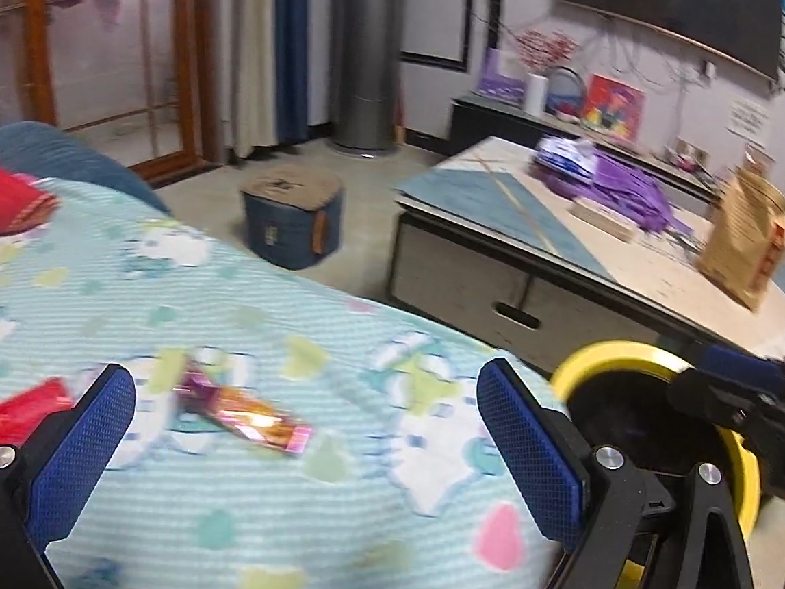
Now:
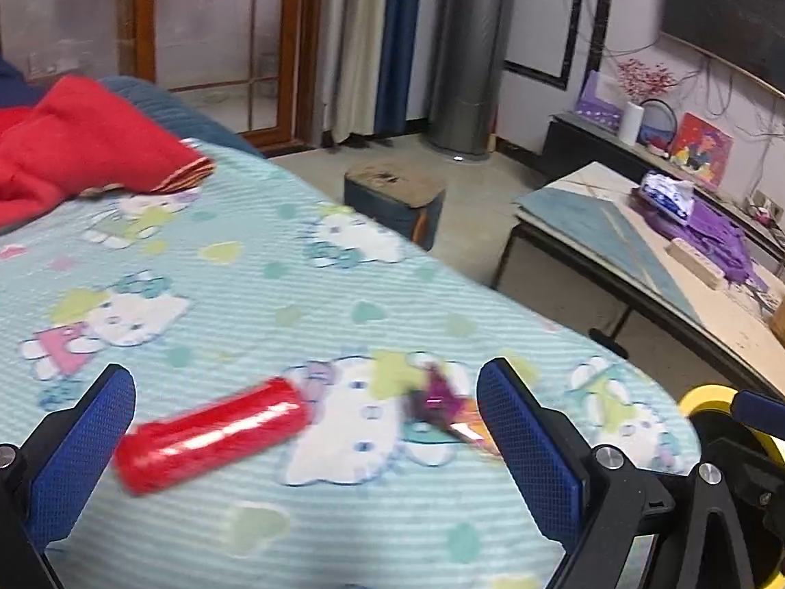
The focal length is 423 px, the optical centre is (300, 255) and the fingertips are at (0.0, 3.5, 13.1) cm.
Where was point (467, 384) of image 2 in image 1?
[245, 376]
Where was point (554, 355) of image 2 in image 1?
[358, 337]
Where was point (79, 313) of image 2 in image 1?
out of view
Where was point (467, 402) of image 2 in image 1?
[226, 391]
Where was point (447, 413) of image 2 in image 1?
[201, 402]
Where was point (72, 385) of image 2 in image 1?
out of view
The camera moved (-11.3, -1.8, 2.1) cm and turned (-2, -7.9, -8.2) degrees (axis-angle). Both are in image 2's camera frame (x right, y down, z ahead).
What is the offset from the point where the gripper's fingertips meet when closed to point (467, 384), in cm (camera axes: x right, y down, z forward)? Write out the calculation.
Match in image 1: (245, 376)
Lens distortion: too large to triangulate
Depth ≈ 24.4 cm
Right of the camera ≈ 10.5 cm
Down from the camera ≈ 8.1 cm
Offset = (right, down, depth) - fingertips = (10.5, 8.1, 24.4) - (0.0, 3.5, 13.1) = (10.5, 4.6, 11.3) cm
If I closed now, would that point be between the fingertips? no
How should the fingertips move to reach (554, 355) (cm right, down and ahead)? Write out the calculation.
Match in image 1: (358, 337)
Lens distortion: too large to triangulate
Depth ≈ 26.1 cm
Right of the camera ≈ 18.4 cm
Down from the camera ≈ 7.3 cm
Offset = (right, down, depth) - fingertips = (18.4, 7.3, 26.1) - (0.0, 3.5, 13.1) = (18.4, 3.8, 13.0) cm
If I closed now, would that point be between the fingertips? no
